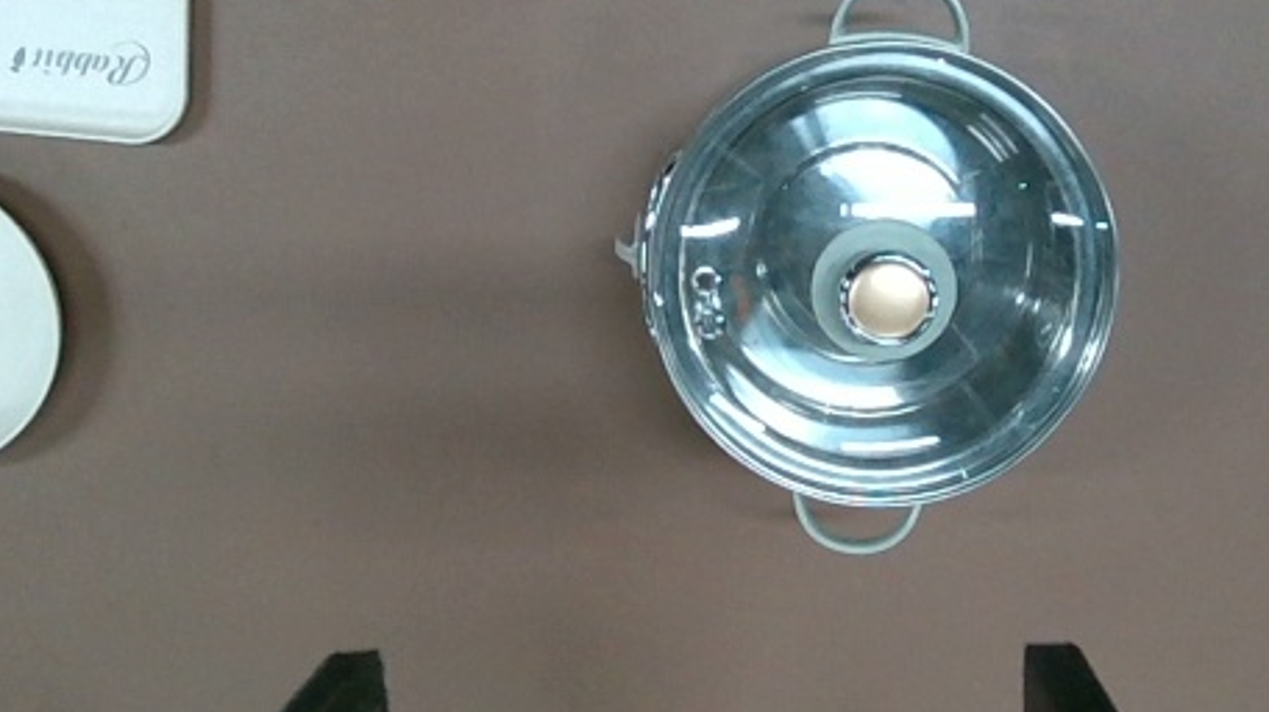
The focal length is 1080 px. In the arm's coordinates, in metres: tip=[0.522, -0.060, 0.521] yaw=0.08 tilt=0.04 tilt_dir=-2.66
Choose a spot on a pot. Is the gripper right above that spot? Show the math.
Pot: pixel (883, 287)
Where the gripper would land: (782, 270)
Offset right in the image ≈ 0.050 m
Offset up in the image ≈ 0.007 m
Image right, in the arm's axes = (cos(yaw), sin(yaw)) = (cos(0.08), sin(0.08)) = (0.997, 0.080)
Image up, in the arm's axes = (-sin(yaw), cos(yaw)) = (-0.080, 0.997)
Move = offset right × image right + offset up × image up = 0.050 × (0.997, 0.080) + 0.007 × (-0.080, 0.997) = (0.049, 0.011) m
Goal = tip + move = (0.522, -0.060) + (0.049, 0.011) = (0.571, -0.049) m
Distance to move = √(0.049² + 0.011²) = 0.050 m
Lined up (within 0.02 m)? 0.050 ≥ 0.02, so no
